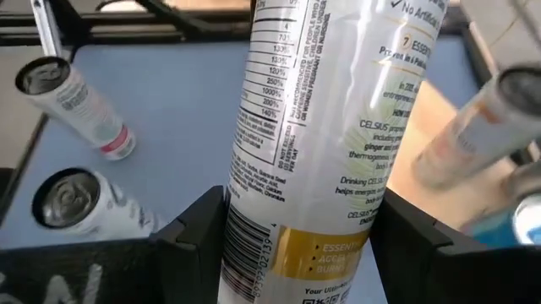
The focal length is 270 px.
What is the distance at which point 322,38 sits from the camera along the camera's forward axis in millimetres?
70

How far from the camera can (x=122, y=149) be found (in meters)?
0.386

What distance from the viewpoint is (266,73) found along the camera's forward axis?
0.078m

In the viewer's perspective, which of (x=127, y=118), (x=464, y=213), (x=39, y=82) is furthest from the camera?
(x=127, y=118)

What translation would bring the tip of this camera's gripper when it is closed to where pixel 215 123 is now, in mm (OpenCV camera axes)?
(-106, -67, 335)

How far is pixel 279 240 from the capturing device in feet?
0.271

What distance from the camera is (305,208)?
7.9cm

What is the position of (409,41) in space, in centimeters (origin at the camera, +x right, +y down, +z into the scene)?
(3.5, -2.9, 7.1)

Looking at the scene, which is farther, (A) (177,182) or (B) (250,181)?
(A) (177,182)

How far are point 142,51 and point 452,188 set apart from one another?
0.565 m

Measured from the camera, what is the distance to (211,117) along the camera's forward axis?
1.474ft

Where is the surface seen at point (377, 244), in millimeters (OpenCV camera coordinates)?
(33, 30, 89)

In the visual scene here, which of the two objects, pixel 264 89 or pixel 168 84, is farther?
pixel 168 84

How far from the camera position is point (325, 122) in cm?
7.4

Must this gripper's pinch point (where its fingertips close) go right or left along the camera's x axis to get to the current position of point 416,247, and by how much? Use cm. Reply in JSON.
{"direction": "right", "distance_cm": 2.5}

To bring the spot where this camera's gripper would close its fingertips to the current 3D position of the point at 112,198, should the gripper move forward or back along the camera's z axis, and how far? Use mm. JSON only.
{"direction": "forward", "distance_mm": 122}

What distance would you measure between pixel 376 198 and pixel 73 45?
0.616m

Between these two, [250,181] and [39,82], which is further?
[39,82]

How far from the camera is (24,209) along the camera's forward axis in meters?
0.383

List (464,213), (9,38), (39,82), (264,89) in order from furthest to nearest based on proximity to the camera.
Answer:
(9,38), (464,213), (39,82), (264,89)

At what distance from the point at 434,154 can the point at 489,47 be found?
0.334 metres

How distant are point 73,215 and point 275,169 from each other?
8.87 inches

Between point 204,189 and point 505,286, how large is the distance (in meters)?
0.374

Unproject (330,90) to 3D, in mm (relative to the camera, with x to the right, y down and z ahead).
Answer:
(14, -16, 72)

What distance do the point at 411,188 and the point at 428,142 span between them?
7.6 cm

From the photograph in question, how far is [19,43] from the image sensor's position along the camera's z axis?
52.2 centimetres

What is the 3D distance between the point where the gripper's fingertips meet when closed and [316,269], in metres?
0.030
